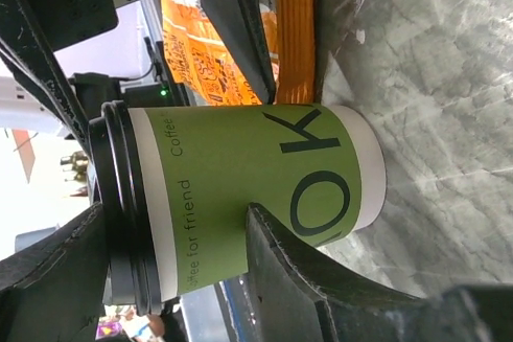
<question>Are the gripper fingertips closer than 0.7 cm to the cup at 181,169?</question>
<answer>no</answer>
